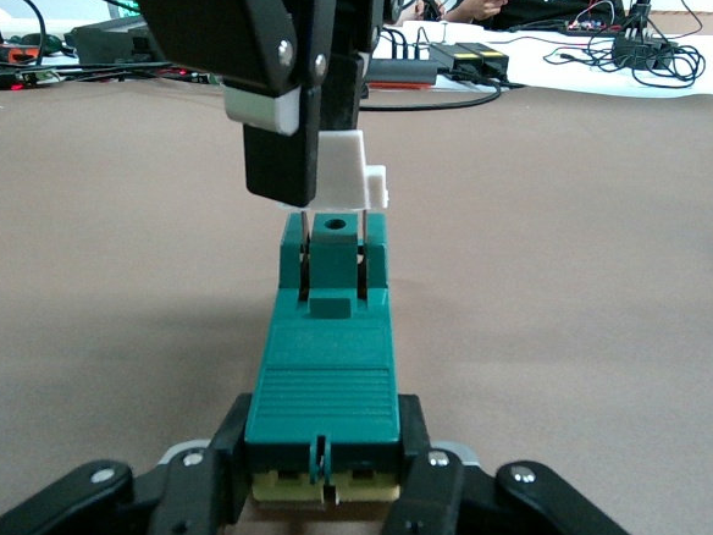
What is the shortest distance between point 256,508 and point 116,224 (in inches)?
8.43

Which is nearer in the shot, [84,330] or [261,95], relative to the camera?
[261,95]

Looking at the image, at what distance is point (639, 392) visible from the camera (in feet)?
0.588

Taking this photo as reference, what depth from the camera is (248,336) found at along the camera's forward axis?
0.208m

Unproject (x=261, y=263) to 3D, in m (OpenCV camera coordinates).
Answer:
(-0.051, -0.002, 0.255)

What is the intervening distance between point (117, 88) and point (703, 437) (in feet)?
2.087

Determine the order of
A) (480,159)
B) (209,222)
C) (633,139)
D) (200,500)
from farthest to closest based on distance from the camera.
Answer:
(633,139), (480,159), (209,222), (200,500)

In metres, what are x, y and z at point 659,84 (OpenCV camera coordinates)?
(0.419, -0.252, 0.637)

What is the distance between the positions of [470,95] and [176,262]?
1.394ft

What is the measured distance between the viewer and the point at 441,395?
0.588ft

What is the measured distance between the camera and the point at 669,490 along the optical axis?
0.147m

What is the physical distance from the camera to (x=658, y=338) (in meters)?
0.204

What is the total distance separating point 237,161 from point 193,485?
30.9cm

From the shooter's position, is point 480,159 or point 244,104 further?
point 480,159

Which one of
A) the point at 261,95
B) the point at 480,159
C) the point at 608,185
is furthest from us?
the point at 480,159

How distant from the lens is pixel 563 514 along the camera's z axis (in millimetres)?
95

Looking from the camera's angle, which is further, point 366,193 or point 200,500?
point 366,193

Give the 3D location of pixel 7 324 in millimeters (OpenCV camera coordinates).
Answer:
(-156, 25, 214)

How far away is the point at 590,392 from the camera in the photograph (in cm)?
17.9

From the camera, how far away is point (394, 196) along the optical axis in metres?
0.325

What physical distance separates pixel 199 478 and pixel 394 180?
0.273m

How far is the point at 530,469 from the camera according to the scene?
108mm

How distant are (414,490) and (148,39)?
2.249 feet
